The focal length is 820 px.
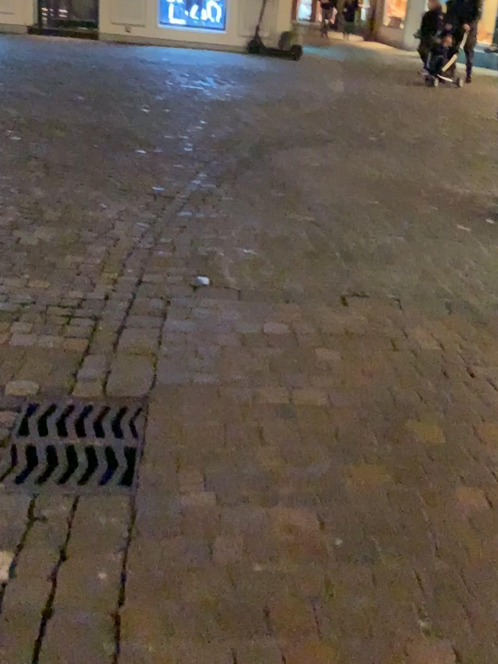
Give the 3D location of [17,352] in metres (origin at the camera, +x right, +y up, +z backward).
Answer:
(-0.83, -0.07, -2.99)

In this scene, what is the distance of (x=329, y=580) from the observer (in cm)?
196

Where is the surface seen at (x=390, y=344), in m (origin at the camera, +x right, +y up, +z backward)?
(0.56, -0.05, -3.23)

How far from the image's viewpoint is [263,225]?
4617mm

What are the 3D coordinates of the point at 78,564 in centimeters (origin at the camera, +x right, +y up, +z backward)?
(-40, -55, -199)

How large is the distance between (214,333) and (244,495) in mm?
1072

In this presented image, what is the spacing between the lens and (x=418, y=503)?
2249 millimetres

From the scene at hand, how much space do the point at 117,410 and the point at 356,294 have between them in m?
1.45

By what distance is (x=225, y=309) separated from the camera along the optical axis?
3.46 meters

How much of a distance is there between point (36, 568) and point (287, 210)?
3.31 m

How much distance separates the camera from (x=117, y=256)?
399 cm

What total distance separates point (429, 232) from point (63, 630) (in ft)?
11.5

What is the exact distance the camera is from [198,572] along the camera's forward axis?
198 cm

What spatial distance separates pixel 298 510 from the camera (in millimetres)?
2207

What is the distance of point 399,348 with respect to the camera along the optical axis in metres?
3.20

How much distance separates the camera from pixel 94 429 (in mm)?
2569
